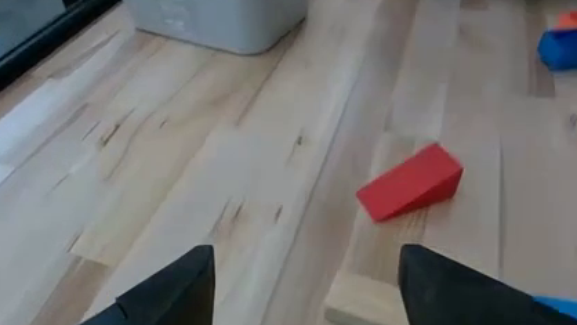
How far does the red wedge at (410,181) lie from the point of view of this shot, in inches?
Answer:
11.7 in
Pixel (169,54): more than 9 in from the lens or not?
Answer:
yes
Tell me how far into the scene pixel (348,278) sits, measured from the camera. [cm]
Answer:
24.3 cm
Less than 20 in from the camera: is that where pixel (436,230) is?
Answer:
yes
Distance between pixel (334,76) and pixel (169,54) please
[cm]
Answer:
17.3 cm
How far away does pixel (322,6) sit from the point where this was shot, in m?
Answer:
0.532 m
